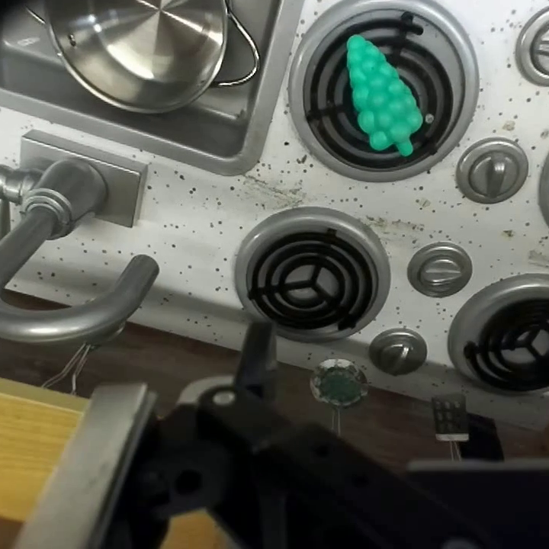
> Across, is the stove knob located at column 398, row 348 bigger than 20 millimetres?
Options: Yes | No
Yes
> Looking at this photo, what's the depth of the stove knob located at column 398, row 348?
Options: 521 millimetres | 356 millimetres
521 millimetres
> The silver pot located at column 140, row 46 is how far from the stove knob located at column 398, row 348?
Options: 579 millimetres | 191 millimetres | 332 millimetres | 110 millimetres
332 millimetres
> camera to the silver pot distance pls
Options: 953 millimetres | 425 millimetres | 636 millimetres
425 millimetres
